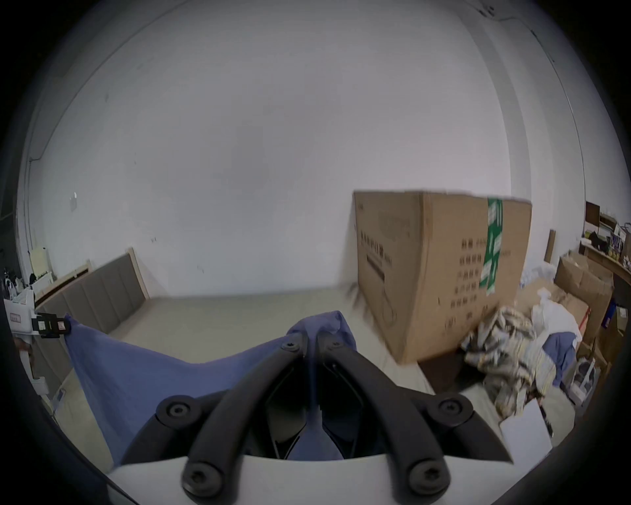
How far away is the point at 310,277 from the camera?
1037mm

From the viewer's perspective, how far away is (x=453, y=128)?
0.770m

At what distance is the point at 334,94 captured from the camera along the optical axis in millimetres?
730

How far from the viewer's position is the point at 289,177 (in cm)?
86.8

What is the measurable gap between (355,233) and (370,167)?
357 millimetres

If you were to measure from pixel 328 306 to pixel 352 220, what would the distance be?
452 mm

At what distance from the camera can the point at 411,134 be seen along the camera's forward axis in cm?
80.2

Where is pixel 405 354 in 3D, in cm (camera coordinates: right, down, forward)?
(26.7, 30.4, 46.4)

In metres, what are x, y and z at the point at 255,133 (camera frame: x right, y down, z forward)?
(-0.305, -0.603, 0.785)

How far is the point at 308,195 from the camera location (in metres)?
0.901

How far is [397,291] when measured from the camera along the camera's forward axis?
50.5 centimetres

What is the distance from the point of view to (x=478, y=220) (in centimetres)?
34.2

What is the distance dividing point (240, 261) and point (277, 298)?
29.5cm

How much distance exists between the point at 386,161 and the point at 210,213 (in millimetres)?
983

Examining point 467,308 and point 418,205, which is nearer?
point 418,205

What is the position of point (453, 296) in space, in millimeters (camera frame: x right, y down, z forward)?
(368, 116, 402)

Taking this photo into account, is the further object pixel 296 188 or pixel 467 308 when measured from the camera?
pixel 296 188

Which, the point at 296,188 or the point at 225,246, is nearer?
the point at 296,188

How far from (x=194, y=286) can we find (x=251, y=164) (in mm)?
829

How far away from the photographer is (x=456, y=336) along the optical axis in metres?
0.451

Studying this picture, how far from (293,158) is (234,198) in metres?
0.362

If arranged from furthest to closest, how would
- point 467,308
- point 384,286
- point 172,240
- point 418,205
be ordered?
point 172,240 > point 384,286 > point 467,308 > point 418,205

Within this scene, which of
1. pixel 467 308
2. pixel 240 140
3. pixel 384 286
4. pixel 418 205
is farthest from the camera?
pixel 240 140
